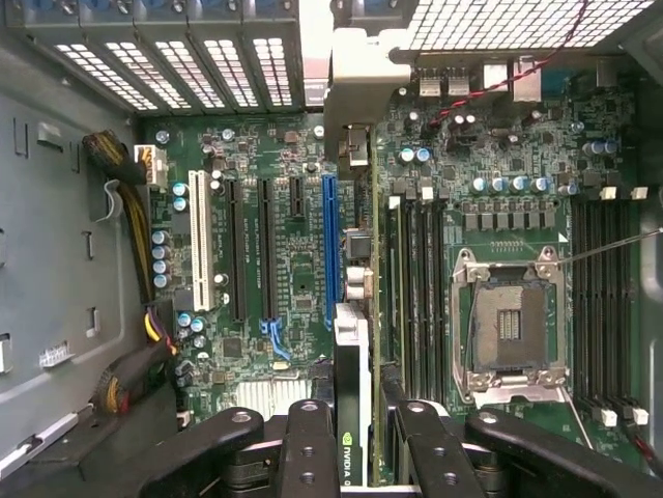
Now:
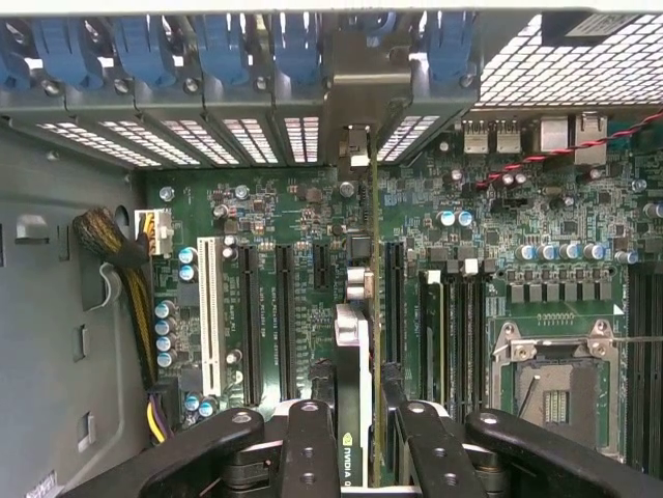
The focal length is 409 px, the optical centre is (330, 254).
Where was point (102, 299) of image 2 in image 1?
[106, 212]
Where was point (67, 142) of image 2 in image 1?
[79, 70]
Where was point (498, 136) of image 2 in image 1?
[449, 81]
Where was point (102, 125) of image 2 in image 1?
[107, 47]
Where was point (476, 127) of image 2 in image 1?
[429, 73]
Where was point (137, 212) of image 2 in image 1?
[136, 146]
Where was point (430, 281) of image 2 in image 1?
[391, 207]
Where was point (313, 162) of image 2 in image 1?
[289, 106]
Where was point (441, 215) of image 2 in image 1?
[402, 152]
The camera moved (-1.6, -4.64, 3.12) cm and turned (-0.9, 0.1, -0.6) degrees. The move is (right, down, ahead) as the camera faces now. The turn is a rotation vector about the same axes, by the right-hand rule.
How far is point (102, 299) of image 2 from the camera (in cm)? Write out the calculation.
Same point in image 1: (106, 212)
Lens distortion: small
Without the rotation = (106, 212) rotated by (0.9, -0.1, 0.6) degrees = (105, 203)
Disparity in y = 203 - 299 = -96 px
Pixels from centre = 203 - 254 = -51 px
Depth = (focal length × move down - pixels from centre × move ahead) / disparity = (409 × (-4.64) - (-51) × 3.12) / (-96) = (-1897.76 - (-159.12)) / (-96) = -1738.64 / (-96) = 18.1 cm
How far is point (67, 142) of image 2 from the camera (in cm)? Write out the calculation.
Same point in image 1: (79, 70)
Lens distortion: small
Without the rotation = (79, 70) rotated by (0.9, -0.1, 0.6) degrees = (78, 59)
Disparity in y = 59 - 142 = -83 px
Pixels from centre = 59 - 254 = -195 px
Depth = (focal length × move down - pixels from centre × move ahead) / disparity = (409 × (-4.64) - (-195) × 3.12) / (-83) = (-1897.76 - (-608.4)) / (-83) = -1289.36 / (-83) = 15.5 cm
